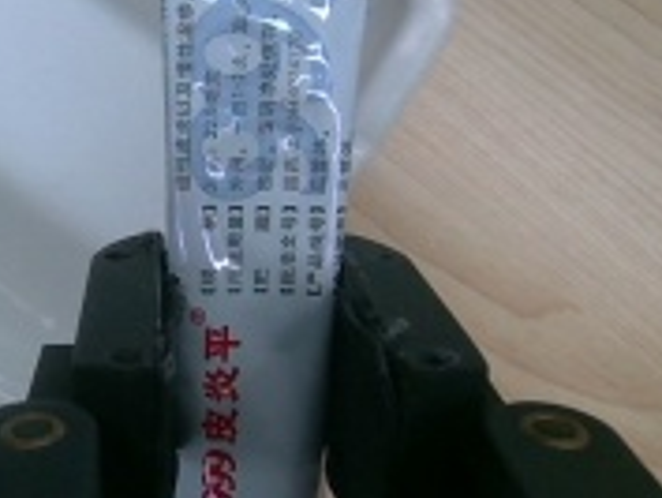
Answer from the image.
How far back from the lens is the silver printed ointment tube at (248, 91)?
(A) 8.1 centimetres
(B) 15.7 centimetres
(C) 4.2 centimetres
A

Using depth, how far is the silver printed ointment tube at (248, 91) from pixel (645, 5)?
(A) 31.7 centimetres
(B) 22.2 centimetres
B

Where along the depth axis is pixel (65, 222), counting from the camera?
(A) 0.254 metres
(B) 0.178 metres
A

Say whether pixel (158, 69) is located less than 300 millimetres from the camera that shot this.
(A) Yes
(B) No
A

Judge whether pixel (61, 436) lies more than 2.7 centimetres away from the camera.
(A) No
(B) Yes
B

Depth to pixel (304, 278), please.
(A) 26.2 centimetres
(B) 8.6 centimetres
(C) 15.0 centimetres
B

